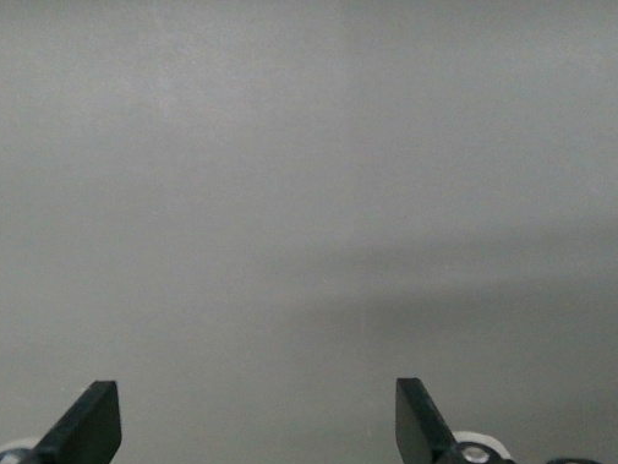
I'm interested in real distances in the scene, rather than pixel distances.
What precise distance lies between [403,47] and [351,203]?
7.48 inches

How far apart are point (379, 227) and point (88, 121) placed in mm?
372

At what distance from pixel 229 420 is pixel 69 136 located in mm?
416

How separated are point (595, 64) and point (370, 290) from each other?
1.223ft

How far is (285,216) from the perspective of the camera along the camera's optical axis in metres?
0.580

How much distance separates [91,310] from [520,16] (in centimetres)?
62.7

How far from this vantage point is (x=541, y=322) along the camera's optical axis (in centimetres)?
61.7

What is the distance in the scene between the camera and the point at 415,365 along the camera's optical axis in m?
0.622

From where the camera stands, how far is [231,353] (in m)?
0.612

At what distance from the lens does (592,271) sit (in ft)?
1.988

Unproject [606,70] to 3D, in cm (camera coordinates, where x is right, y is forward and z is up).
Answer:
(34.5, 56.1, 18.8)

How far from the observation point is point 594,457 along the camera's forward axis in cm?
65.4

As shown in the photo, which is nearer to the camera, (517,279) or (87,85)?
(87,85)

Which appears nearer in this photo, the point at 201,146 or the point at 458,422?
the point at 201,146

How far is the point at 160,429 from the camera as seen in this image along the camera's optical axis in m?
0.629

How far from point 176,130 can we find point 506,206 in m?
0.408

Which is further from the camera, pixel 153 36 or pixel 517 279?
pixel 517 279

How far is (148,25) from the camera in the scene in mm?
533

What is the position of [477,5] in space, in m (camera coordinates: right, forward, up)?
(0.191, 0.543, 0.257)

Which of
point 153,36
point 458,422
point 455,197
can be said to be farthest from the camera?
point 458,422

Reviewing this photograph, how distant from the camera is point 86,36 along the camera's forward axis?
53.3cm

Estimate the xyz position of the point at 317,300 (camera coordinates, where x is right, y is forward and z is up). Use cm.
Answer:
(1.0, 60.2, -8.7)

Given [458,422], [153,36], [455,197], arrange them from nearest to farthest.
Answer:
[153,36]
[455,197]
[458,422]
